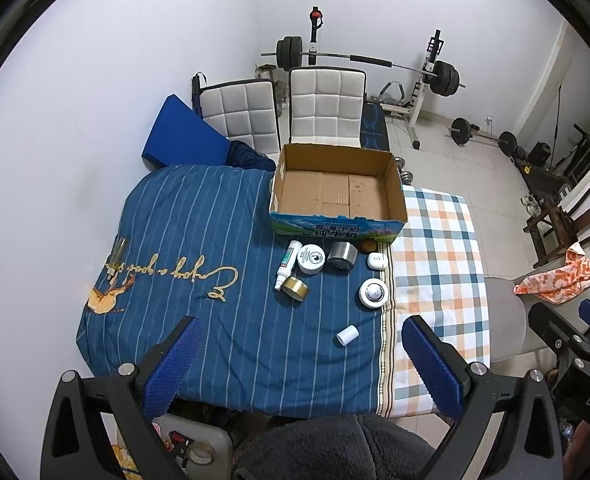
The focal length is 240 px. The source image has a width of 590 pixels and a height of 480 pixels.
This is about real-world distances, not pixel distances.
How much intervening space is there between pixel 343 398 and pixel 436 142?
246.7 centimetres

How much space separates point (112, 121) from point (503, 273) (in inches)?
96.25

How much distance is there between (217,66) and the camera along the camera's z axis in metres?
1.103

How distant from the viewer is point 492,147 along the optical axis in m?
2.042

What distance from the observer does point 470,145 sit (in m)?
2.027

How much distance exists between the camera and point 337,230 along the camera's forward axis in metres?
0.618

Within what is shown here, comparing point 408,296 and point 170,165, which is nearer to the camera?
point 408,296

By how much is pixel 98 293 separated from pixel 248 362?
1.669 feet

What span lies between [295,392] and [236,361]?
0.514 feet

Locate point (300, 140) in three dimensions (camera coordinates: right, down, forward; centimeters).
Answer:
(3.0, -58.6, 133.8)

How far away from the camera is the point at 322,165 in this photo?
2.447 feet

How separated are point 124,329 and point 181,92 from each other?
0.991m

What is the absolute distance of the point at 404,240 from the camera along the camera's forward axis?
65.1 centimetres

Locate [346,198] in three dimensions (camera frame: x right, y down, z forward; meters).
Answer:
(0.156, -0.128, 0.717)

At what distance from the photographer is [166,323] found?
1.802 ft

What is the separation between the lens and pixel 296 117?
48.44 inches

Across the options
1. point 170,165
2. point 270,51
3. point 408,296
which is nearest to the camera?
point 408,296

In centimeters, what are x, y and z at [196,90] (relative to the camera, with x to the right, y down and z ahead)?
(-48.7, -73.5, 94.9)

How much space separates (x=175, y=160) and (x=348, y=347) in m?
0.899

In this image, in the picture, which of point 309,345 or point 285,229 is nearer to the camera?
point 309,345

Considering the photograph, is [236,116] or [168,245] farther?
[236,116]

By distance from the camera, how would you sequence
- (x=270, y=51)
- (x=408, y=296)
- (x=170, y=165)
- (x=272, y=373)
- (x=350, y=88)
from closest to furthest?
(x=272, y=373), (x=408, y=296), (x=170, y=165), (x=350, y=88), (x=270, y=51)

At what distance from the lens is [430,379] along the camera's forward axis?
0.076 m
